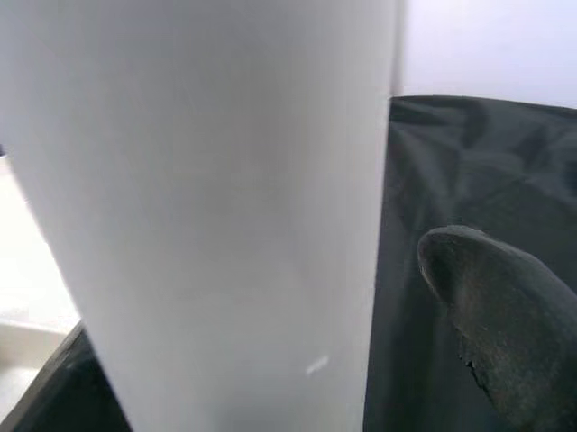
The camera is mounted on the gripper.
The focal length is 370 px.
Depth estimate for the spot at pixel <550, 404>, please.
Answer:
around 0.062 m
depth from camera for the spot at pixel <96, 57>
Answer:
around 0.057 m
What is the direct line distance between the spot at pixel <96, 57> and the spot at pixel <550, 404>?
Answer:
around 0.093 m
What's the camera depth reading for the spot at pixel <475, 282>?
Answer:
around 0.078 m
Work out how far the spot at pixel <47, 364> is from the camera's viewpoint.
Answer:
around 0.063 m
